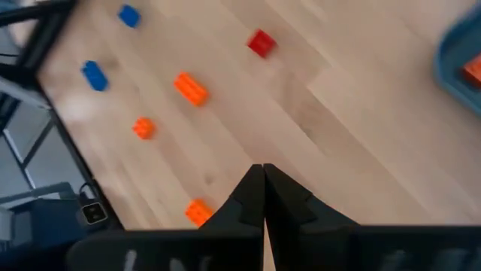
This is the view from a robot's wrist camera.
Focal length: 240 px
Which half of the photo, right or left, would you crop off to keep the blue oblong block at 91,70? Right
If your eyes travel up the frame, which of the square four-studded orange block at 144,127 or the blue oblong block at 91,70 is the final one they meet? The blue oblong block
